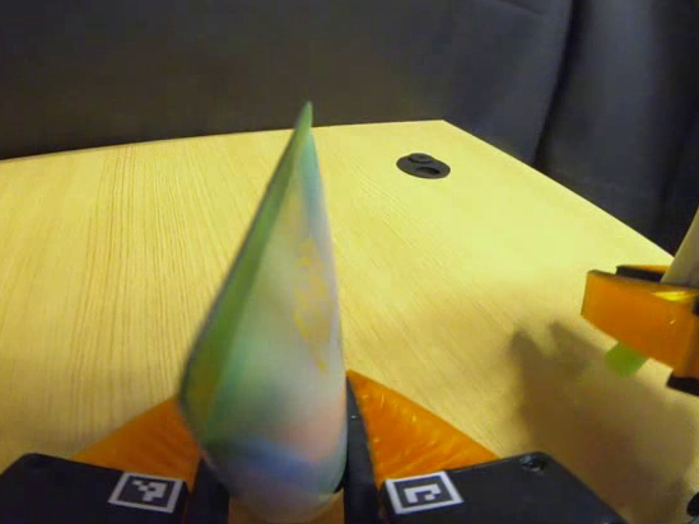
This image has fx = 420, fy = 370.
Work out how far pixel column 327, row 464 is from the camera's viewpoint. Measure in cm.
8.5 centimeters.
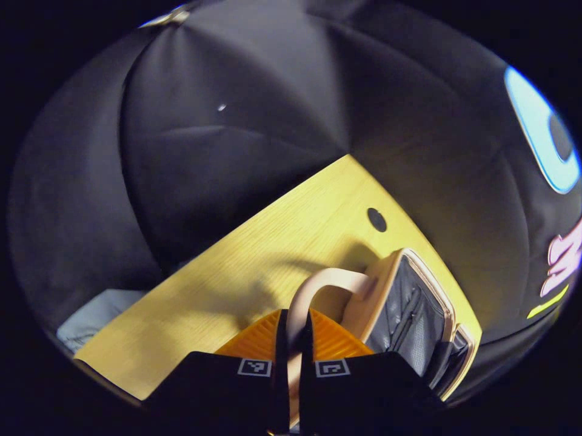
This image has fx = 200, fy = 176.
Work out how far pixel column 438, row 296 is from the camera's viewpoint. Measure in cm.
21.9 centimeters.
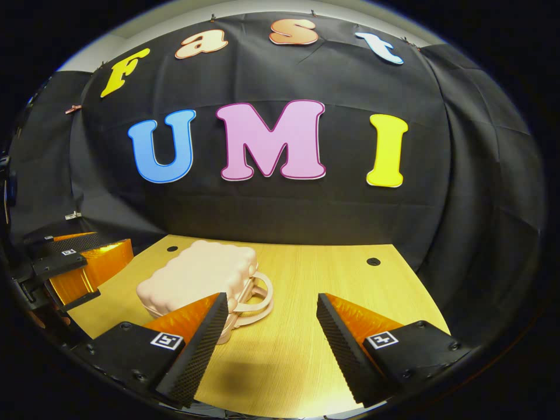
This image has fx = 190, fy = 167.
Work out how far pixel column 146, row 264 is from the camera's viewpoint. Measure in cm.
60.2 centimeters.
